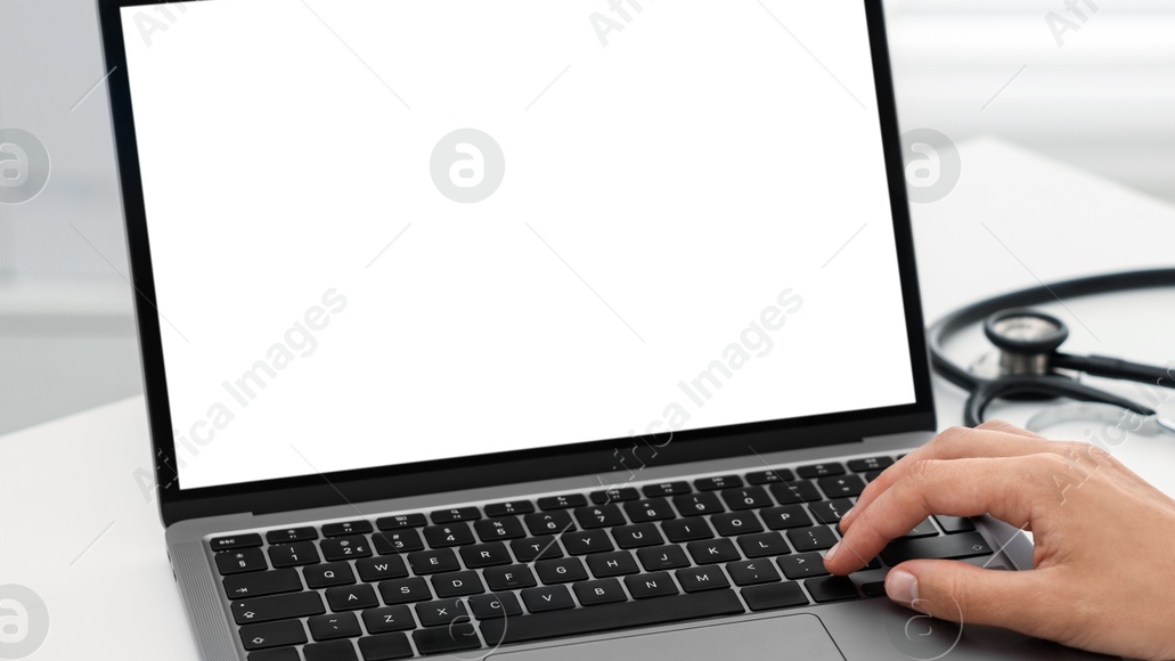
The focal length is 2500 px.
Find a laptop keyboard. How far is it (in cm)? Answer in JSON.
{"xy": [551, 565], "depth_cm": 86.5}
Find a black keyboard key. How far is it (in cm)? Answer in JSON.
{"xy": [623, 617], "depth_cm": 83.9}
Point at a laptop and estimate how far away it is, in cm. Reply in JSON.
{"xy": [538, 364], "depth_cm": 93.0}
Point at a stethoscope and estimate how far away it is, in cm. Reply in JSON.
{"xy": [1120, 410], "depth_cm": 101.9}
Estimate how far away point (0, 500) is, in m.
0.938
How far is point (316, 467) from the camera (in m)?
0.907
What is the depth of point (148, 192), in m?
0.899
